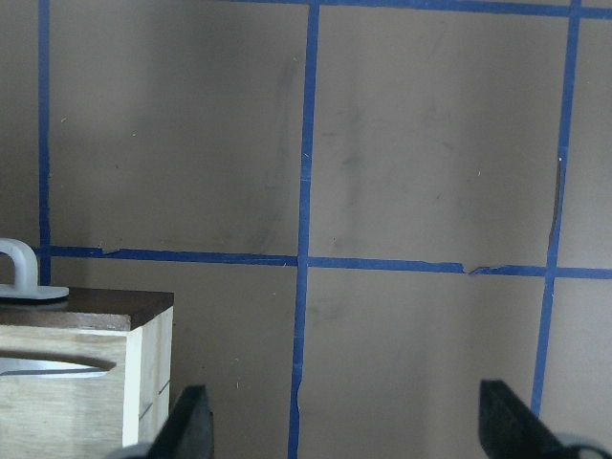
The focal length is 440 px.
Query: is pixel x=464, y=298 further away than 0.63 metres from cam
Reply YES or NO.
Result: NO.
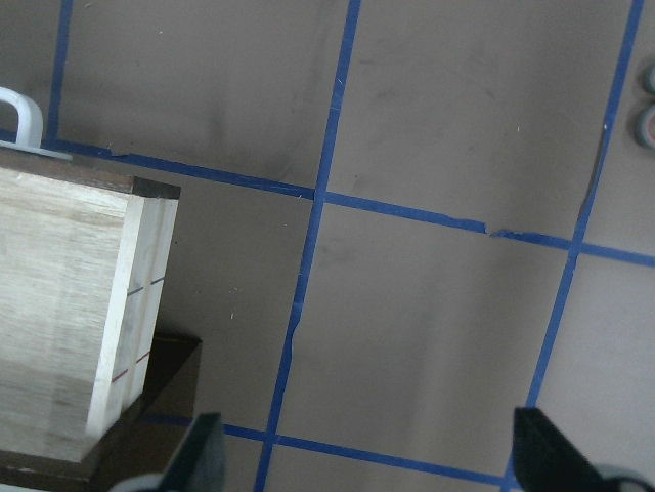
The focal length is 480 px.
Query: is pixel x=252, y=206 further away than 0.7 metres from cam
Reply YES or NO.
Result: NO.
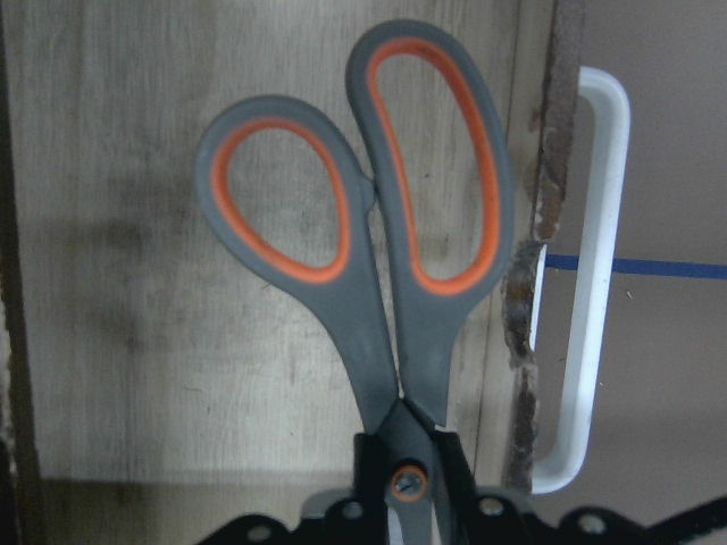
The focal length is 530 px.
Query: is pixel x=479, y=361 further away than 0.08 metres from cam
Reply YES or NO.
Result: YES.
